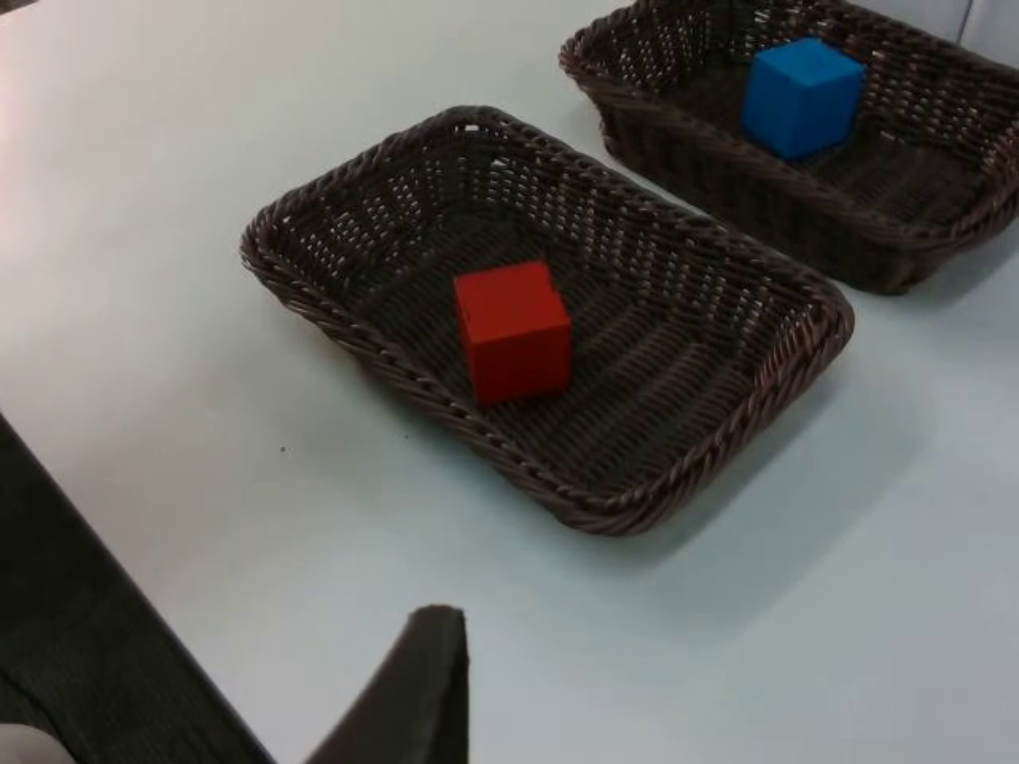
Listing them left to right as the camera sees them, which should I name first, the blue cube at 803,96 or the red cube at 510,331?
the red cube

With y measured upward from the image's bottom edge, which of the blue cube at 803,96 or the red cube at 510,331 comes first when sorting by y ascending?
the red cube

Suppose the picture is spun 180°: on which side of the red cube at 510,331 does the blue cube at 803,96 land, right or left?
left

